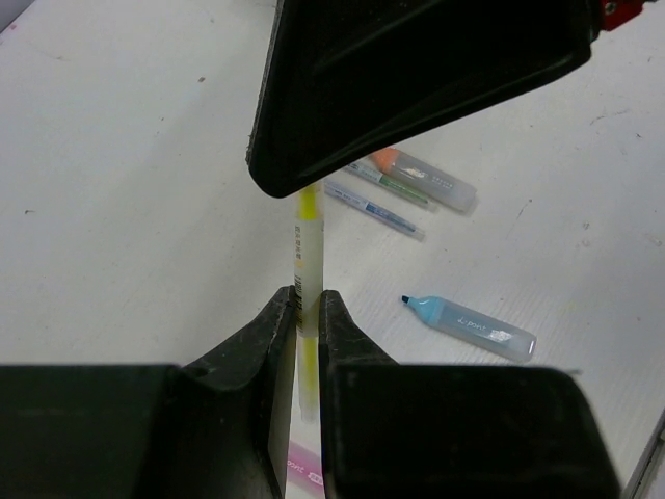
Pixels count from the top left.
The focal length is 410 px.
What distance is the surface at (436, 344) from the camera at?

Roughly 318 mm from the viewpoint.

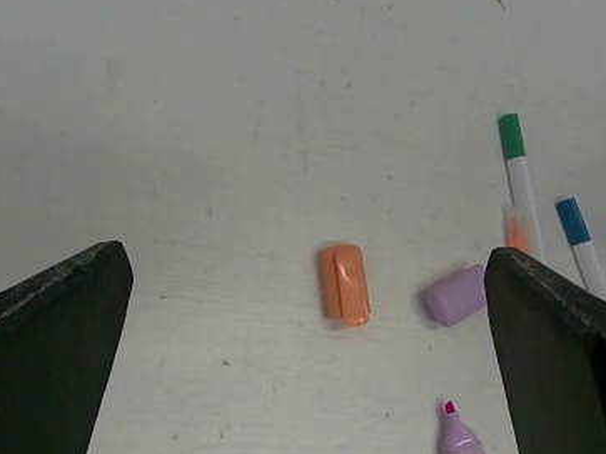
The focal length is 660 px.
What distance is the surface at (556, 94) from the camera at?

Roughly 449 mm from the viewpoint.

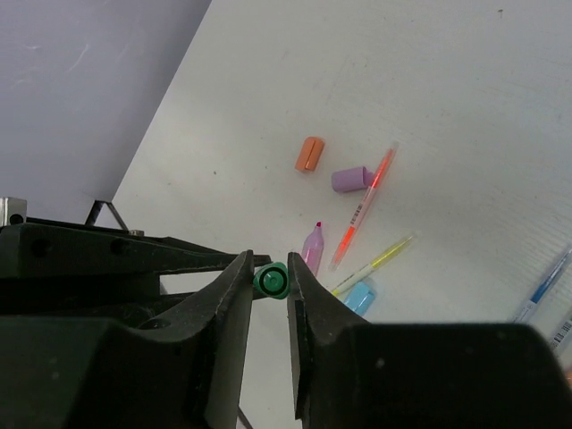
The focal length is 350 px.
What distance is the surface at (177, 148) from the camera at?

Roughly 628 mm from the viewpoint.

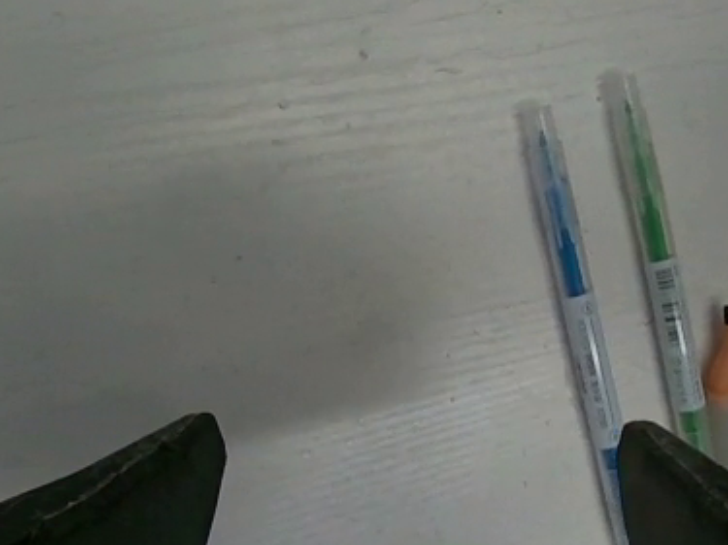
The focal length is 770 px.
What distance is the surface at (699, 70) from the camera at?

Roughly 220 mm from the viewpoint.

